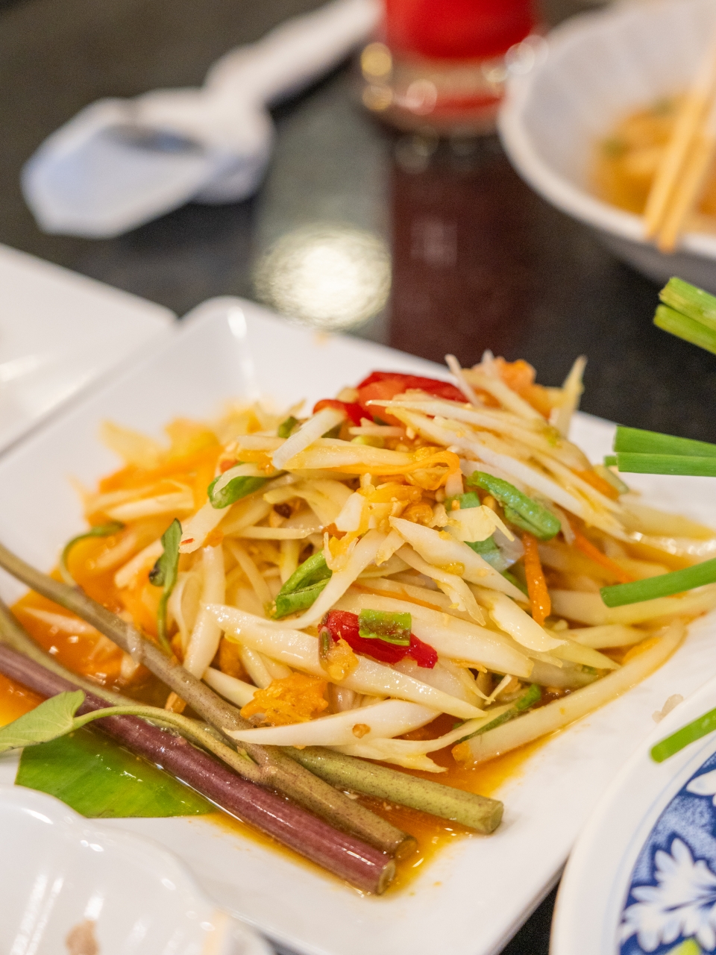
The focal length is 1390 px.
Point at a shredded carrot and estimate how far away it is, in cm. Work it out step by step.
Pixel: (535, 580)
Endpoints: (525, 531), (541, 626)
Size in pixels = √((541 - 525)² + (626 - 531)²) = 96 px
Real size ≈ 2.7 cm
Depth = focal length × real size / size in pixels = 1390 × 2.7 / 96 = 39.1 cm
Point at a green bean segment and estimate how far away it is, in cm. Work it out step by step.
Pixel: (518, 506)
Endpoints: (473, 471), (556, 534)
Size in pixels = √((556 - 473)² + (534 - 471)²) = 104 px
Real size ≈ 2.9 cm
Depth = focal length × real size / size in pixels = 1390 × 2.9 / 104 = 38.8 cm
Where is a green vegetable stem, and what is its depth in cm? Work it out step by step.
Pixel: (166, 577)
Endpoints: (167, 652), (174, 518)
Size in pixels = √((174 - 167)² + (652 - 518)²) = 134 px
Real size ≈ 3.9 cm
Depth = focal length × real size / size in pixels = 1390 × 3.9 / 134 = 40.5 cm
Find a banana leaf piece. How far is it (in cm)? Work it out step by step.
Pixel: (105, 778)
Endpoints: (21, 757), (214, 809)
Size in pixels = √((214 - 21)² + (809 - 757)²) = 200 px
Real size ≈ 5.3 cm
Depth = focal length × real size / size in pixels = 1390 × 5.3 / 200 = 36.8 cm
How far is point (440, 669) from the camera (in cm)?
38.1
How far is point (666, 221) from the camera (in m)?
0.489
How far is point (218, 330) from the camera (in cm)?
50.8
